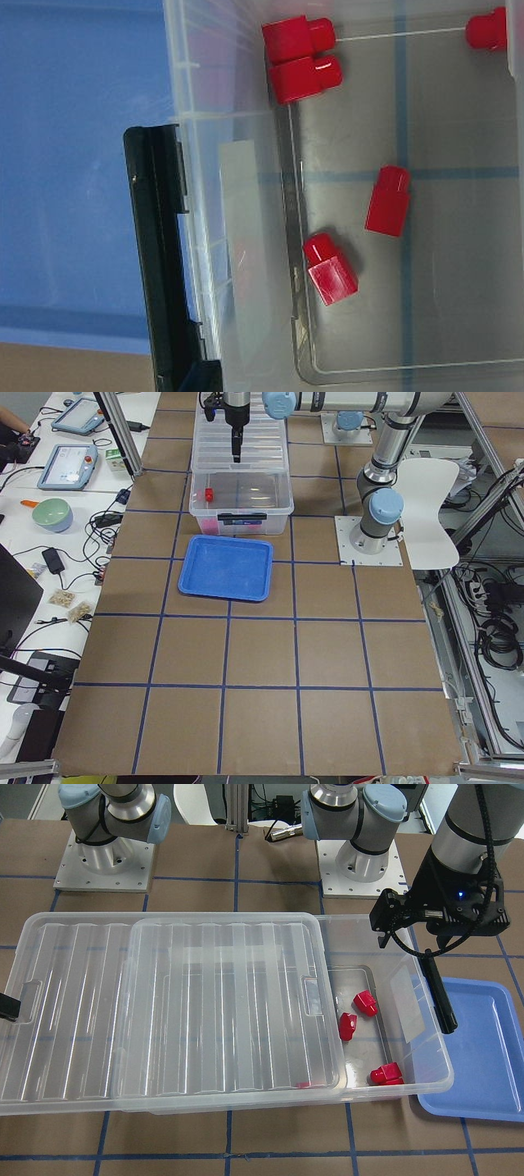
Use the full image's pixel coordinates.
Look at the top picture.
| fingertip-to-blocks near (387, 201) lateral offset | 0.03 m right |
| Camera frame vertical offset sign from the gripper's centerline for the tray near (69, 159) | up |
| distance camera to the tray near (69, 159) | 0.48 m |
| the tray near (69, 159) sideways correction | 0.26 m left |
| gripper approach offset of the blocks near (387, 201) | 0.27 m |
